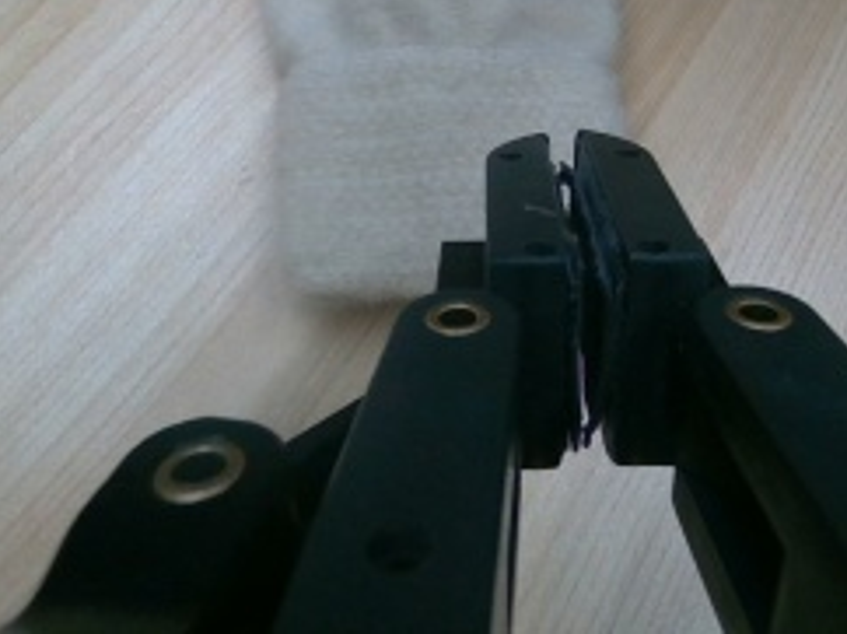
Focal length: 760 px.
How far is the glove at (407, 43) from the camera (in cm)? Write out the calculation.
Real size ≈ 8.1 cm
Opposite edges: (275, 53), (617, 29)
Size in pixels = √((617 - 275)² + (53 - 29)²) = 343 px
Distance = focal length · real size / size in pixels = 760 · 8.1 / 343 = 17.9 cm
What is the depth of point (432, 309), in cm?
7.7
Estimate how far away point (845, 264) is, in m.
0.18
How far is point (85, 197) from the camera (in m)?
0.16
